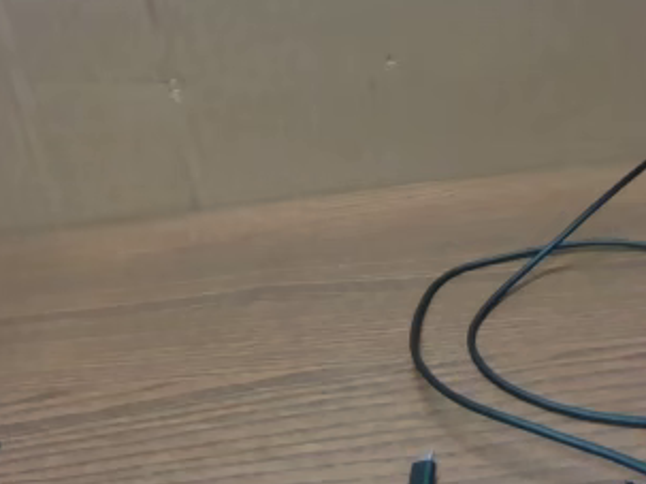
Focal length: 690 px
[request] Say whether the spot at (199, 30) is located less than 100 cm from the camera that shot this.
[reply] yes
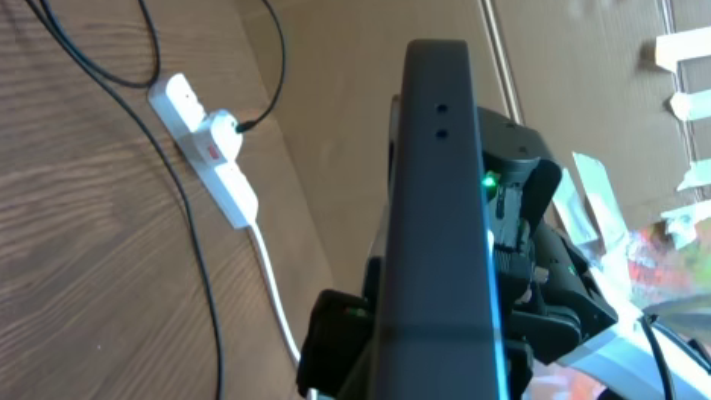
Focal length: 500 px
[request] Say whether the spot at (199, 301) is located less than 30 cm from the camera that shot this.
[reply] no
